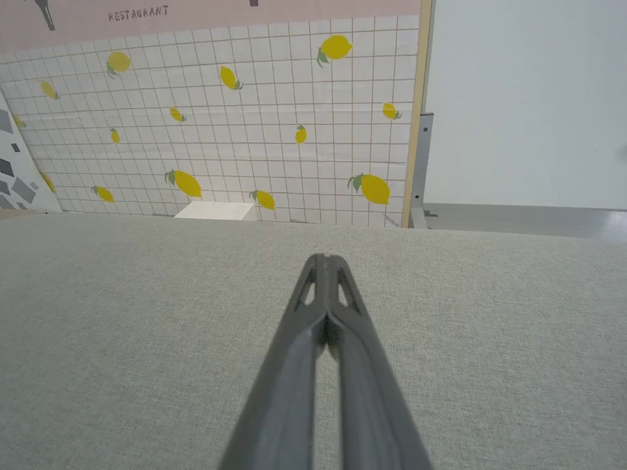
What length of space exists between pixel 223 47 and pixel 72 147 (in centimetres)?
62.9

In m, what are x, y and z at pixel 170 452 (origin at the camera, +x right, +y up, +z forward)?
(-0.088, -0.134, 0.196)

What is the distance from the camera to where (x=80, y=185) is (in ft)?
3.623

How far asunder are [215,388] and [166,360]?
0.052 metres

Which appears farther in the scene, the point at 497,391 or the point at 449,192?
the point at 449,192

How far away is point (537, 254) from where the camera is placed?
355mm

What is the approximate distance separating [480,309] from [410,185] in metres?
0.632

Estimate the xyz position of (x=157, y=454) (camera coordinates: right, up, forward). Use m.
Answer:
(-0.096, -0.135, 0.196)

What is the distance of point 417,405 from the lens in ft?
0.694

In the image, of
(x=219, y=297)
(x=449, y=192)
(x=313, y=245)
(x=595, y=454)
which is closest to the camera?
(x=595, y=454)

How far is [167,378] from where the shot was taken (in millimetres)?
238

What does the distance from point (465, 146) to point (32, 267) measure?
102.4 centimetres

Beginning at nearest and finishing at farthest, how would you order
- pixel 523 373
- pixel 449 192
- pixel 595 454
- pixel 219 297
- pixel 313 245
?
pixel 595 454 → pixel 523 373 → pixel 219 297 → pixel 313 245 → pixel 449 192

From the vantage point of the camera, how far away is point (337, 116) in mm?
814

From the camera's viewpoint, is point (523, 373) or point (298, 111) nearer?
point (523, 373)

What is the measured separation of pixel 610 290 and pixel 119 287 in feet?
1.590

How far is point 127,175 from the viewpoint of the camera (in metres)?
1.041

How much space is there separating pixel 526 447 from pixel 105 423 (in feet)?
0.877

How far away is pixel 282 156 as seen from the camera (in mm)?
902

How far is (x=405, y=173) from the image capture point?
85.4cm

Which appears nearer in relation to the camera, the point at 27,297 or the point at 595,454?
the point at 595,454

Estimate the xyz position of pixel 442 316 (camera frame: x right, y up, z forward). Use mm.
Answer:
(111, -70, 276)

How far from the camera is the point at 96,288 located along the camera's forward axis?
0.332 m
